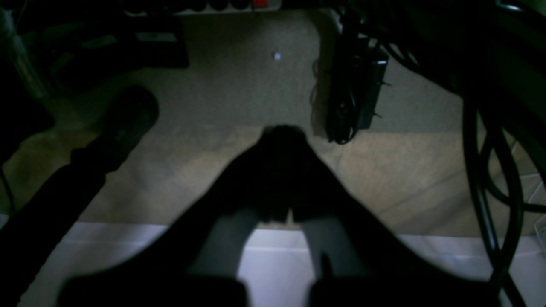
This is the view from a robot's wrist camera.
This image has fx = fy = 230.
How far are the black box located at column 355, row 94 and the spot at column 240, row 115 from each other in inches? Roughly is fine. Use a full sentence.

The distance from the black box located at column 355, row 94 to the spot at column 240, row 115 is 13 inches.

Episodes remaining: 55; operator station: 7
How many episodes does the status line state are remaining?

The status line states that 55 episodes are remaining.

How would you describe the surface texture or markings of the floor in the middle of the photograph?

Mottled, with faint speckles and blotches.

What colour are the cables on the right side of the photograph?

The cables on the right side are black.

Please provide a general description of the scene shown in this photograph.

The photograph shows a dimly lit view looking down at a floor, with a large, dark, blurred shape in the lower centre of the foreground. Black cables hang or lie along the right side, and dark equipment is visible along the upper edge. What appears to be a person's leg and dark shoe extend in from the left.

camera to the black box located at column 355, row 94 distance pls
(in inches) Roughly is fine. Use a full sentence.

The black box located at column 355, row 94 sits 23 inches from the camera.

